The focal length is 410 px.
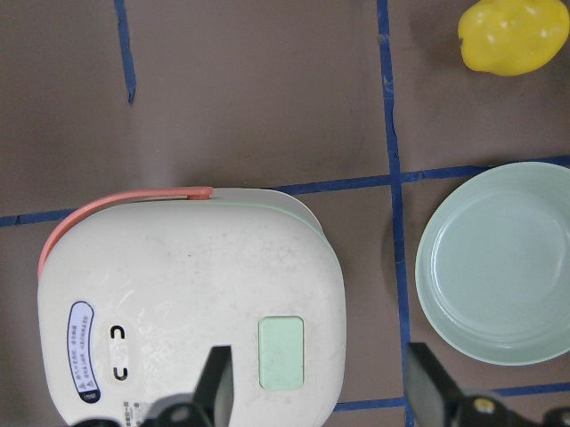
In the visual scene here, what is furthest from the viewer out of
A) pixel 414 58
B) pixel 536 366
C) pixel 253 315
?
pixel 536 366

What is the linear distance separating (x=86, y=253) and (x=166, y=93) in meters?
0.213

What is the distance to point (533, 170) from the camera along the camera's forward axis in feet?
1.232

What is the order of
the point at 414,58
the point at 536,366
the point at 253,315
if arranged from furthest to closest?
1. the point at 536,366
2. the point at 414,58
3. the point at 253,315

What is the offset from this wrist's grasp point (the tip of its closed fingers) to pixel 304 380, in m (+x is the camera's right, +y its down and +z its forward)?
(-0.003, 0.039, 0.080)

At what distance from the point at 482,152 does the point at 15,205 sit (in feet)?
1.530

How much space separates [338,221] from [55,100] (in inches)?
11.86

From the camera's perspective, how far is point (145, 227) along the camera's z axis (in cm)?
23.5

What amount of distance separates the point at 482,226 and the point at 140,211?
0.314 metres

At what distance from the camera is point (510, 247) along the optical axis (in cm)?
40.0

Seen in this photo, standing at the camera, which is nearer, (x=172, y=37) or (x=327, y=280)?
(x=327, y=280)

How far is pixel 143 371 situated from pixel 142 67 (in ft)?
0.930

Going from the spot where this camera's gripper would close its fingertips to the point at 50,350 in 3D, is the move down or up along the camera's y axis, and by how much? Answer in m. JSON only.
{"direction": "down", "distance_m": 0.022}

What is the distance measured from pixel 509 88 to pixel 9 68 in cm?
47.9

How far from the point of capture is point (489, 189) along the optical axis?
1.268ft

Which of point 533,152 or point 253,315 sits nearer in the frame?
point 253,315

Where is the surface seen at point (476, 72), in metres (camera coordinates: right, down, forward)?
(0.174, -0.130, 0.384)

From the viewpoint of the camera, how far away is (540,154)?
39.4cm

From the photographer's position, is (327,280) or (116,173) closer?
(327,280)

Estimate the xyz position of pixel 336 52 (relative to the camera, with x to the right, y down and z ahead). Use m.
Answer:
(0.043, -0.149, 0.386)

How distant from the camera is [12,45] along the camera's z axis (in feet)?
1.288

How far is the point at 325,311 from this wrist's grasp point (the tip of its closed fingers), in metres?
0.078

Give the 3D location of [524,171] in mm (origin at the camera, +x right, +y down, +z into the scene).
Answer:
(214, -36, 377)

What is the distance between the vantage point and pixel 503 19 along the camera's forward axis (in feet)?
1.085

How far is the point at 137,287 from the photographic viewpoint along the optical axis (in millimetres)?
232

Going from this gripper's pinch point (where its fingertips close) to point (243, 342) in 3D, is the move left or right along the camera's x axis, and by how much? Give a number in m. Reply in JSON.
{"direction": "left", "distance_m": 0.037}

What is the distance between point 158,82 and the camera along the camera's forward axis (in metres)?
0.394
